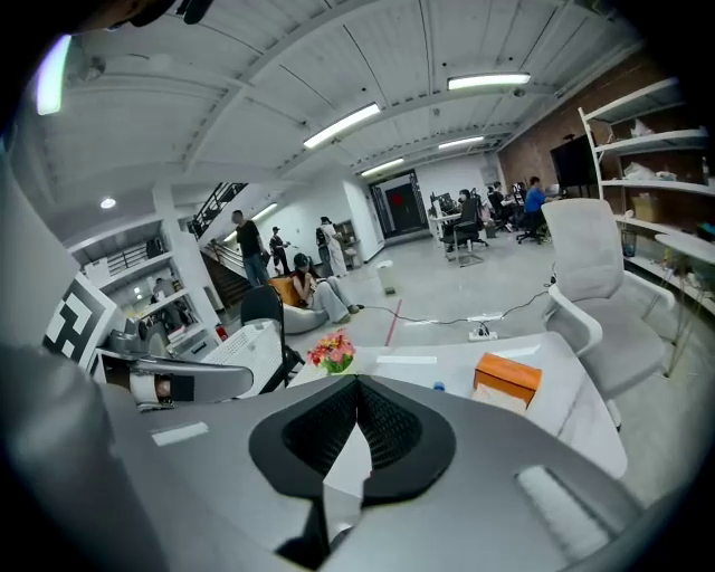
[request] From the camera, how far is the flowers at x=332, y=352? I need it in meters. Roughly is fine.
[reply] 0.5 m, roughly.
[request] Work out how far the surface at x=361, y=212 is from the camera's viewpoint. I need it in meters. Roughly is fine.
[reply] It's about 4.7 m away.
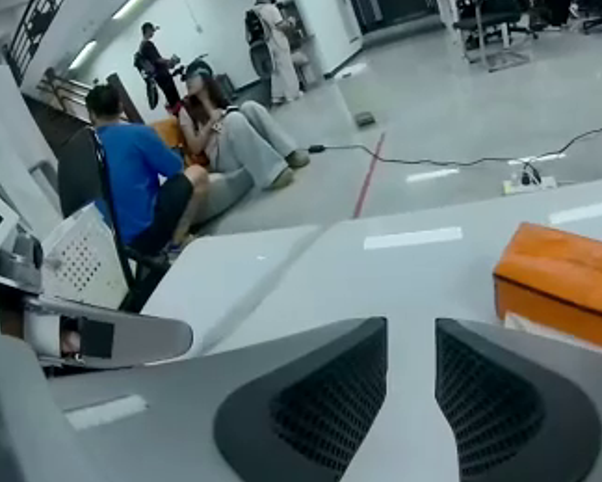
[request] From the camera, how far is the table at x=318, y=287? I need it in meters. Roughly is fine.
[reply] 0.4 m, roughly.
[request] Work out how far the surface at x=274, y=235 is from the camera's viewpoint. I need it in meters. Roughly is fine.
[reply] It's about 0.6 m away.
